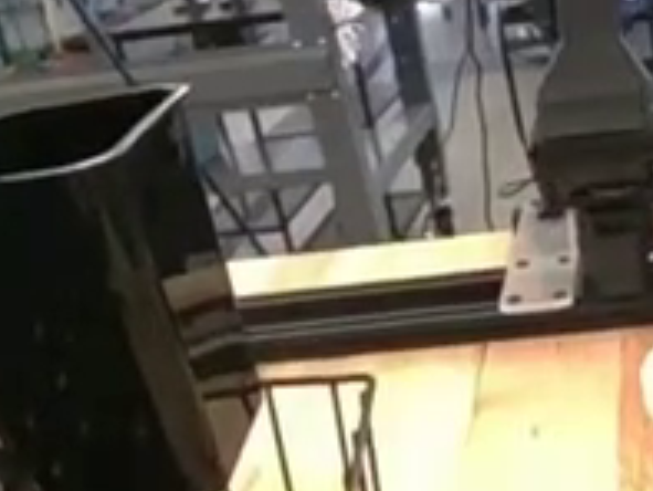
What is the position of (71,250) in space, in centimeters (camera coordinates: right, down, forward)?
(-7.4, 0.3, 35.2)

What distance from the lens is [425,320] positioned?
0.73 meters

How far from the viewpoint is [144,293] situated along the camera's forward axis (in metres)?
0.36

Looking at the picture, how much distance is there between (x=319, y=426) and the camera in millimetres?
674

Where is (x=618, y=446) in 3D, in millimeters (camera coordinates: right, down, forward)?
(161, 111, 575)

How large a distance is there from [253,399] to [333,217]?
2053mm

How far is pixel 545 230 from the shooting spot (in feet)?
2.62

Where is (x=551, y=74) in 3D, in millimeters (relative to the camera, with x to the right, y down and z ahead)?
(139, -105, 661)

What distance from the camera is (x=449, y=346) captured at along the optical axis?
28.49 inches

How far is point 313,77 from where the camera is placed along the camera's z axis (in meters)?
2.14

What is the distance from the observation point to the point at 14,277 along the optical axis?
36.0 centimetres

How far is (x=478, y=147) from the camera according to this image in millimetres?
3062

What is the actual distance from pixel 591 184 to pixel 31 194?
0.42 meters

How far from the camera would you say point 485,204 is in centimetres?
273.9

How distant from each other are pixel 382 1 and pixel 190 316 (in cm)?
12.7
